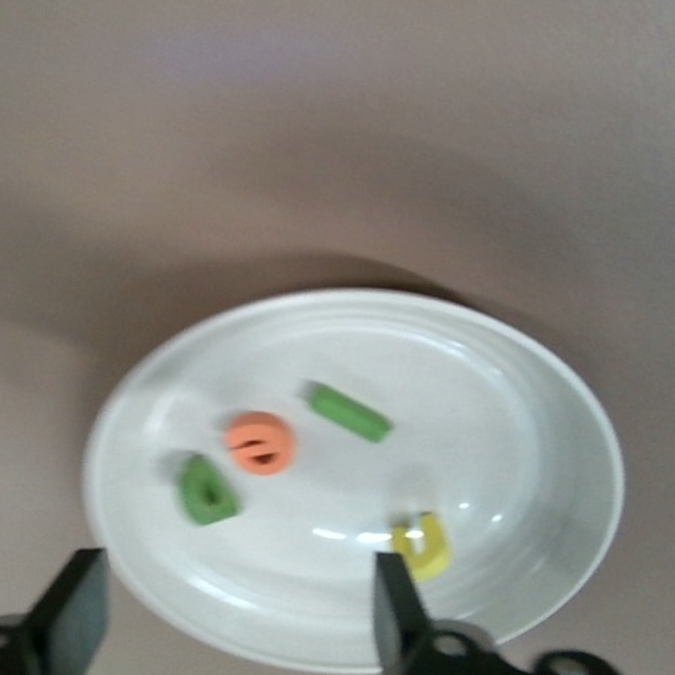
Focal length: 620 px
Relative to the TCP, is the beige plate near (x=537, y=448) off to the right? Yes.
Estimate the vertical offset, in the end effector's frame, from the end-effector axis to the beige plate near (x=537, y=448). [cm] Up: 1.5 cm.
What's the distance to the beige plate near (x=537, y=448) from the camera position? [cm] 23.7 cm.
